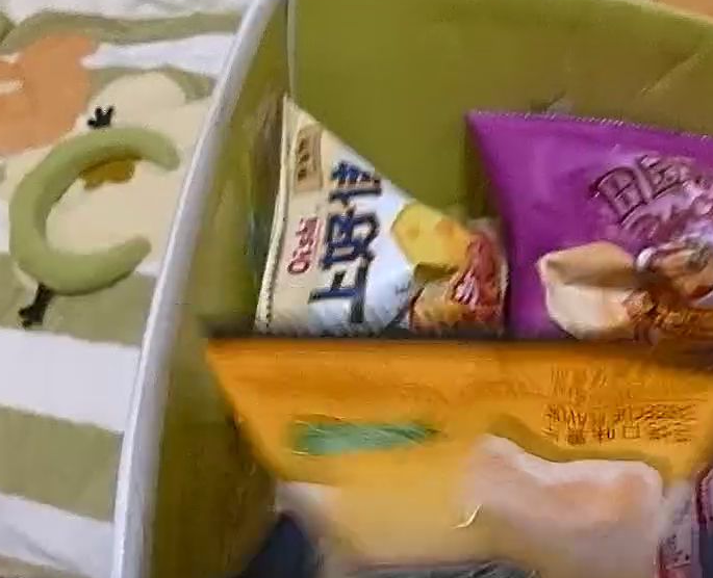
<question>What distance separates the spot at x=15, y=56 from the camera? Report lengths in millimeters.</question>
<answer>Its depth is about 751 mm.</answer>
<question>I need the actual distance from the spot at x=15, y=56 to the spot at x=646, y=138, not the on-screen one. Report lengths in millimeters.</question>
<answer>That's roughly 823 mm.</answer>
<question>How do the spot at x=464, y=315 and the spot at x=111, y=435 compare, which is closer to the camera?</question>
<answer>It's the spot at x=464, y=315.</answer>
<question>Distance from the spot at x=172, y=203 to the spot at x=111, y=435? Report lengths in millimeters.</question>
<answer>It comes to 225 mm.</answer>
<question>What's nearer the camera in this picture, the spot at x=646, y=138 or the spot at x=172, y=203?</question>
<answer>Looks like the spot at x=646, y=138.</answer>
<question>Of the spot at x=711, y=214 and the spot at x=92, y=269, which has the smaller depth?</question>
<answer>The nearer one is the spot at x=711, y=214.</answer>
